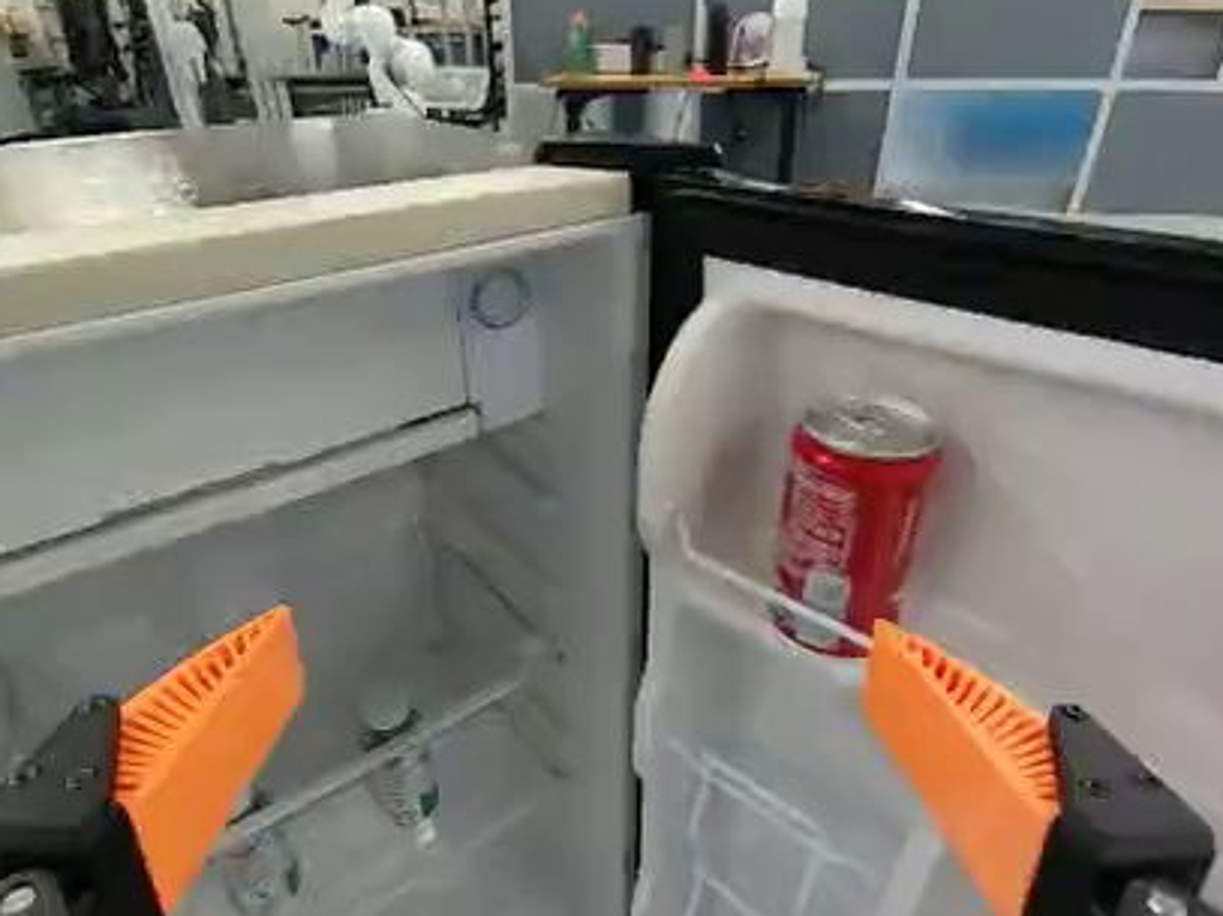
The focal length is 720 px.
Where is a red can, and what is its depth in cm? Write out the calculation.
Position in the image: (854, 497)
Edges: (815, 607), (880, 401)
Apparent span = sqrt((880 - 815)**2 + (607 - 401)**2) = 216 px
Real span ~ 8.8 cm
Distance = focal length * real span / apparent span = 720 * 8.8 / 216 = 29.3 cm
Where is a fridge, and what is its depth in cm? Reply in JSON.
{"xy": [115, 289], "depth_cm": 24.6}
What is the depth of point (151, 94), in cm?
786.6
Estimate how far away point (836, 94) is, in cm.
318.5
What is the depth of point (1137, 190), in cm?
323.2
